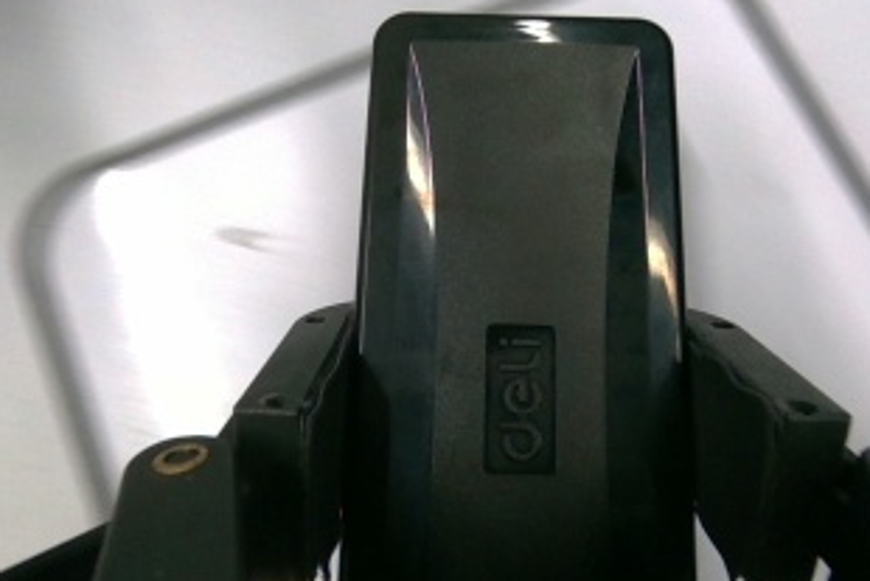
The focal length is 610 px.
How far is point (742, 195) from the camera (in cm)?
12.3
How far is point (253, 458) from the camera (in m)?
0.063
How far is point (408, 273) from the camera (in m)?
0.082
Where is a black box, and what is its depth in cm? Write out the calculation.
Position in the image: (514, 318)
Edges: (357, 326), (680, 326)
Span in the image = 680 - 357 = 323 px
True span ≈ 4.3 cm
Distance from the camera = focal length · true span / span in the image = 610 · 4.3 / 323 = 8.1 cm
